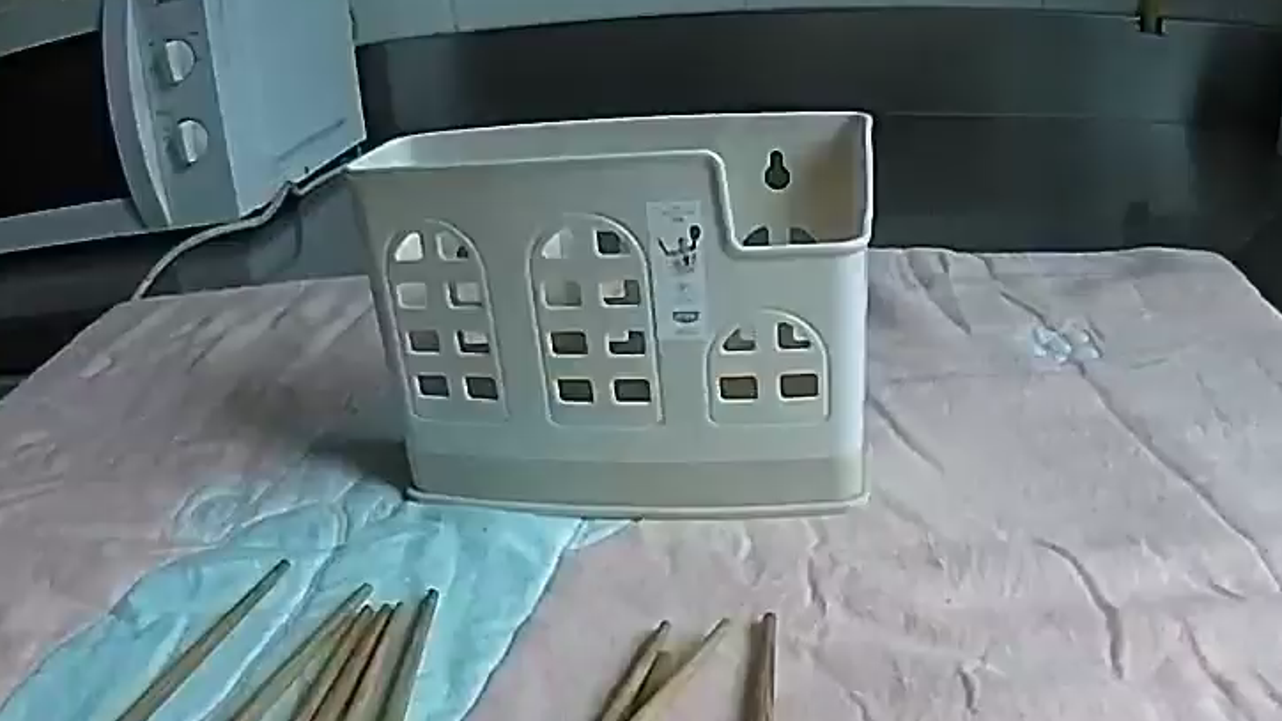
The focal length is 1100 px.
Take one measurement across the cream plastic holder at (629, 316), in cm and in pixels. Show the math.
Real span ≈ 15.6 cm
Edge pixels: (610, 121), (620, 514)
Span in the image = √((620 - 610)² + (514 - 121)²) = 393 px
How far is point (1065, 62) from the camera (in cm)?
111.0
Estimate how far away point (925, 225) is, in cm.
77.7
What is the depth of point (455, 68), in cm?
113.7
